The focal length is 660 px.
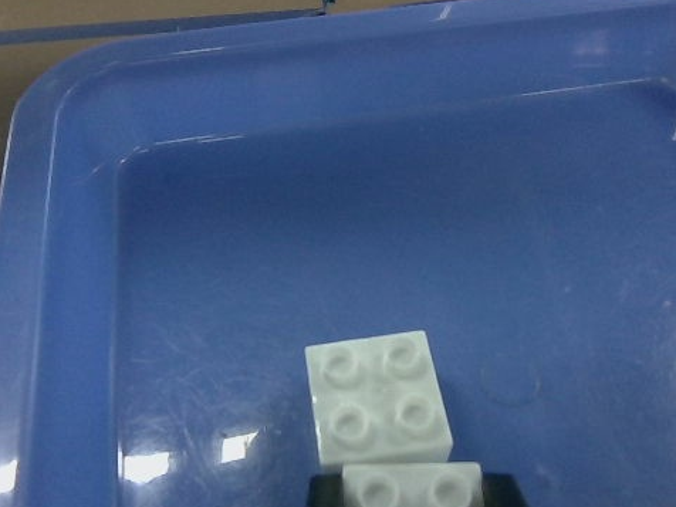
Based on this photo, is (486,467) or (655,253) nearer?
(486,467)

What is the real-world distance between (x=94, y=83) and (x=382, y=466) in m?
0.158

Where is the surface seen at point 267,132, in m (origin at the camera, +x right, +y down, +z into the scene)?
(-0.026, -0.045, 0.248)

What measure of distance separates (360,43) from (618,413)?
14.9 centimetres

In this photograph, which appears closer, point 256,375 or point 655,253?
point 256,375

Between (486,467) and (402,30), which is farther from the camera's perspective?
(402,30)

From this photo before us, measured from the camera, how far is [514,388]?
18.2 centimetres

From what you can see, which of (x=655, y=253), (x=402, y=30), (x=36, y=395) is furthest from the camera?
(x=402, y=30)

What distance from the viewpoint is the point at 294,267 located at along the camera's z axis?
21.0cm

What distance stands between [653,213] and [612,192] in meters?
0.015

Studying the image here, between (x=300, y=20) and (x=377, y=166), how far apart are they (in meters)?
0.058

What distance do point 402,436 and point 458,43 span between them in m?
0.150

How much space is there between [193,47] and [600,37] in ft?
0.489

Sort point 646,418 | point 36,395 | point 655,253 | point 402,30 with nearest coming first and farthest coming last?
point 36,395 < point 646,418 < point 655,253 < point 402,30

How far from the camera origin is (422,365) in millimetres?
167

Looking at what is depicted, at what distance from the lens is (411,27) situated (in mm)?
236

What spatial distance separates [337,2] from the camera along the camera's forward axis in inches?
11.89

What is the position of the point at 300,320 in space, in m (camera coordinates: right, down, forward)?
(-0.011, 0.020, 0.198)

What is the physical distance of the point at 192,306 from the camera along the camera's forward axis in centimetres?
20.2

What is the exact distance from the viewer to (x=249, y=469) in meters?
0.171

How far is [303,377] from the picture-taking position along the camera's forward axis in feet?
0.612

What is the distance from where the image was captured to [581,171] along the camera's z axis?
233 mm

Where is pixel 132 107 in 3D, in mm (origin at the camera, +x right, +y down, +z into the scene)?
(-71, -51, 235)
